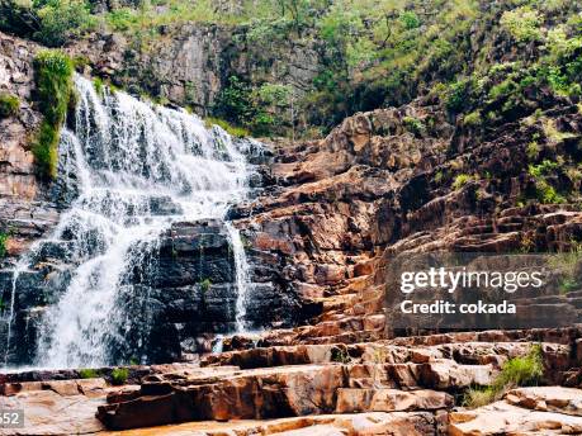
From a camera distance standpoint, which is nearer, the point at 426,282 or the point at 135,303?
the point at 426,282

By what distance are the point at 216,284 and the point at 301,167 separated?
420 inches

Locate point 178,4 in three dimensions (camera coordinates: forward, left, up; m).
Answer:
(49.52, 7.85, 14.88)

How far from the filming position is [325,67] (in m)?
43.9

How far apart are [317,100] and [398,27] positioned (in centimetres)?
773

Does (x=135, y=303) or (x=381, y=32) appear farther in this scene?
(x=381, y=32)

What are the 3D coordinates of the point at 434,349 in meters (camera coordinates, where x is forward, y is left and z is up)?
(13.59, -2.77, -2.54)

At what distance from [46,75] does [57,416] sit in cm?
2252

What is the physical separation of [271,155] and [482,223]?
2009cm

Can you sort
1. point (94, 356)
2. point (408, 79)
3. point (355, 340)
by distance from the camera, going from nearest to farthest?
point (355, 340) < point (94, 356) < point (408, 79)

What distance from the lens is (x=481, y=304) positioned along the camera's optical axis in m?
16.0

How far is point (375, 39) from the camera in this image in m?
44.6

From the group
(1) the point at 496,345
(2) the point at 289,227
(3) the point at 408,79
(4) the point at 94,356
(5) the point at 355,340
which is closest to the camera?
(1) the point at 496,345

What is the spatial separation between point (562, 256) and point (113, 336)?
15.4m

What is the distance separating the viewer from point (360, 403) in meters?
12.2

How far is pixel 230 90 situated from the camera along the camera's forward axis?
4269 centimetres

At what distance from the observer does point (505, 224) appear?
58.3 feet

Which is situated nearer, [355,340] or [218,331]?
[355,340]

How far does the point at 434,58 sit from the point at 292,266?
1682cm

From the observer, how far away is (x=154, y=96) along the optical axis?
40.0m

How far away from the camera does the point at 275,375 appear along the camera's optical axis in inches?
500

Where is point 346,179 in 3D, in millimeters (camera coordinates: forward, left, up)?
(31151, -2467, 1708)

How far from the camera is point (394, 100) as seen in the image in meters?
38.5
